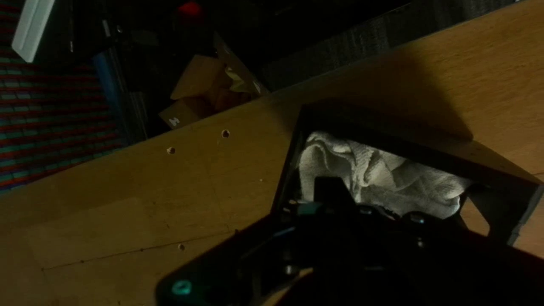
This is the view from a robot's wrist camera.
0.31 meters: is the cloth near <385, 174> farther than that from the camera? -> no
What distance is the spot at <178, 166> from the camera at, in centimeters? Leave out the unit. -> 39.6
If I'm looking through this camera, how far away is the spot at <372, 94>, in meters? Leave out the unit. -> 0.301
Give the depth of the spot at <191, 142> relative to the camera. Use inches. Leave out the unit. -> 15.0
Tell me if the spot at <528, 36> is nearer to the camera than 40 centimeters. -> yes
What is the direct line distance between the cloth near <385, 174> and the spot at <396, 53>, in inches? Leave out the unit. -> 5.1
